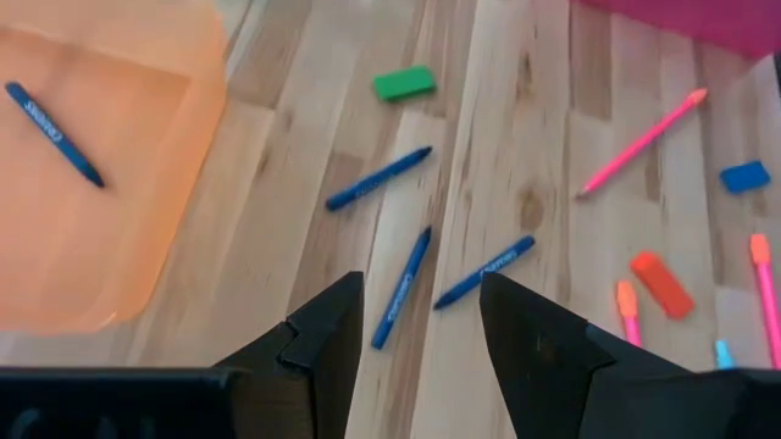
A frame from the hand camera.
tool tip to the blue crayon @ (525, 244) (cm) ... 18.9
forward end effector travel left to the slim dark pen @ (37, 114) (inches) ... 6.0
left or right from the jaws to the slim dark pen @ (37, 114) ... left
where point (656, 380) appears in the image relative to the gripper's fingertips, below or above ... below
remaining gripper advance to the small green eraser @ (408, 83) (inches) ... 8.8
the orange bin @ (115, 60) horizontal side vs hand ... left
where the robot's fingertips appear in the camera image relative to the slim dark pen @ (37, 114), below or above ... below
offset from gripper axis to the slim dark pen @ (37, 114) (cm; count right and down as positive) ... (-23.0, -3.6)
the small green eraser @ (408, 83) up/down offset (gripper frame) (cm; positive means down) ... -5.3
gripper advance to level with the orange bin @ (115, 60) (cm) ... 19.3
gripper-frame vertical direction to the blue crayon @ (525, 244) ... down
